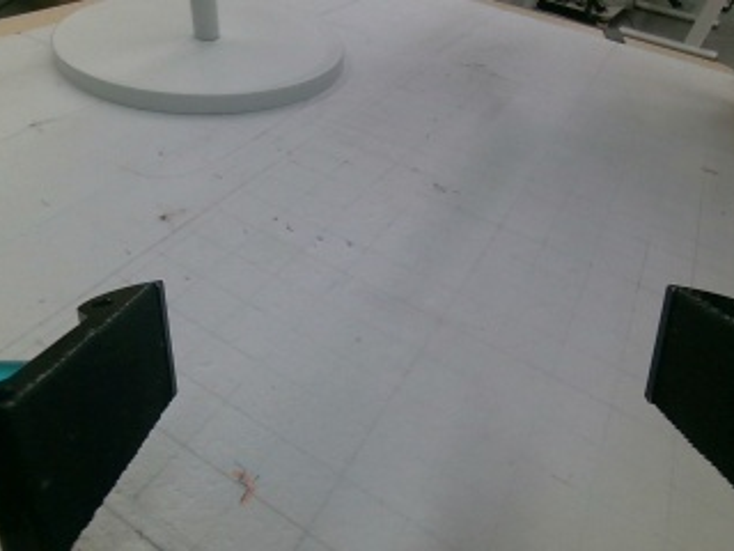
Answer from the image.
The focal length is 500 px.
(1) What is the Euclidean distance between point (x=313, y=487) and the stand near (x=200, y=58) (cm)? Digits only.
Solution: 30.6
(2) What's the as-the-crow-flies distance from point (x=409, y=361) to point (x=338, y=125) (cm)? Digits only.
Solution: 18.7
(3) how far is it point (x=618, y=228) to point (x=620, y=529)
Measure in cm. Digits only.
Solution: 17.0
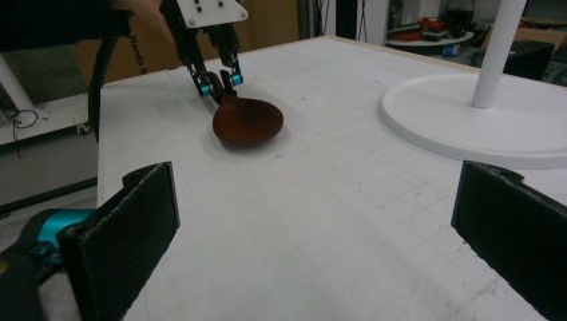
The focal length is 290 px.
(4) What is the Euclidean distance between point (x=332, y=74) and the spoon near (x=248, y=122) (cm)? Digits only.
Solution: 23.2
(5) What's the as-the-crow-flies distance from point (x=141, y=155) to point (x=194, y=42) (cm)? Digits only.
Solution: 14.2
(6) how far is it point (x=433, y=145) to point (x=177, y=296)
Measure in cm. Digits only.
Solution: 24.1
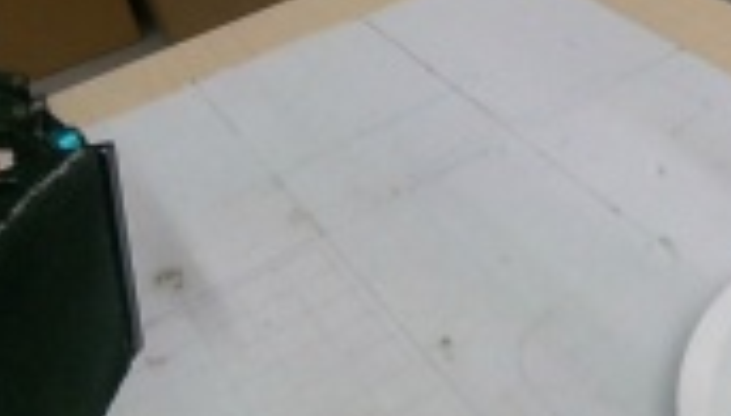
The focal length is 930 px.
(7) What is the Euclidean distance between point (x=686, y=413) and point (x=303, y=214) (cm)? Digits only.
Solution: 23.7
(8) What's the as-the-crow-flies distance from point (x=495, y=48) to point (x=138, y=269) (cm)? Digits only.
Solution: 26.4
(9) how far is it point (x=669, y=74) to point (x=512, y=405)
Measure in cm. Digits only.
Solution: 25.5
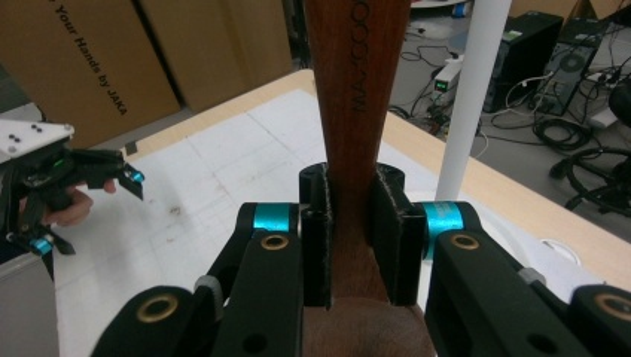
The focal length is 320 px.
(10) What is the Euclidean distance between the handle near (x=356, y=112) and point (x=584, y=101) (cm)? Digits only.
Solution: 198.0
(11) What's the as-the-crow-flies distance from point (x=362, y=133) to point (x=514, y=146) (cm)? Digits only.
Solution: 159.1
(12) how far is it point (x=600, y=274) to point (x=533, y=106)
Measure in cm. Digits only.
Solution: 146.6
